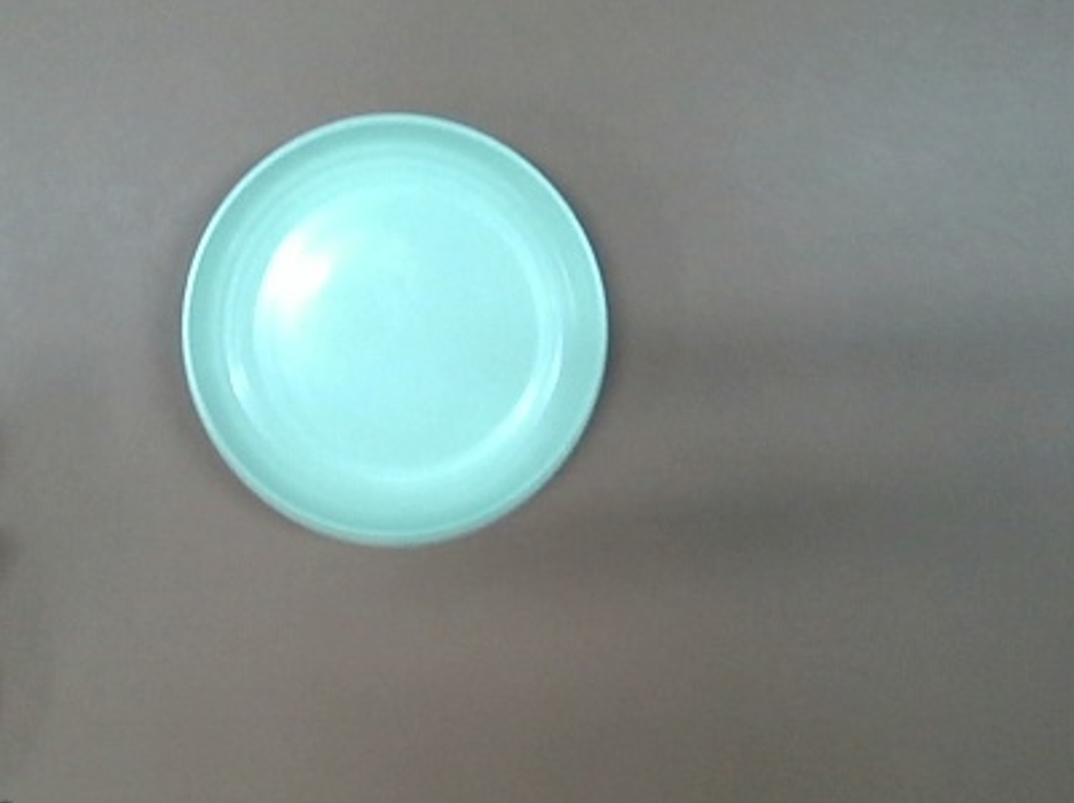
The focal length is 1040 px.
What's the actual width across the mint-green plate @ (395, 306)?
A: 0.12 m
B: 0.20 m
B: 0.20 m
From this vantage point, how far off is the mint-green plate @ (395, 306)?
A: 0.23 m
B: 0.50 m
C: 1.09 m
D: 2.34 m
B: 0.50 m
